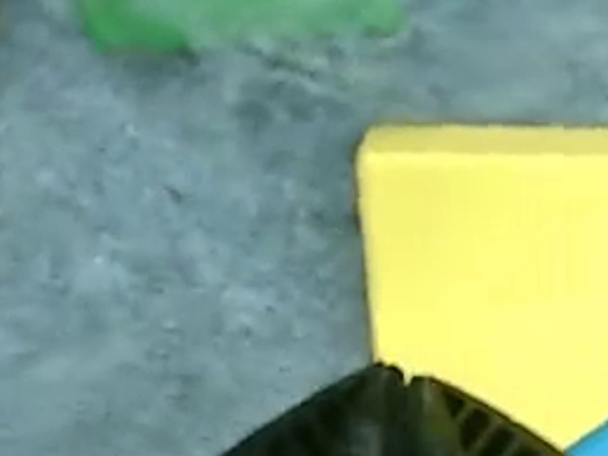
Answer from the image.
The spot at (226, 55) or the spot at (48, 292), which one's closer? Use a full sentence. Out of the spot at (48, 292) and the spot at (226, 55), closest to the camera is the spot at (226, 55).
is the spot at (158, 327) nearer to camera compared to the spot at (508, 236) no
What's the distance to the spot at (170, 156) from the camera position? I need it in cm. Use a full sentence. From the lens, the spot at (170, 156) is about 13.7 centimetres away.
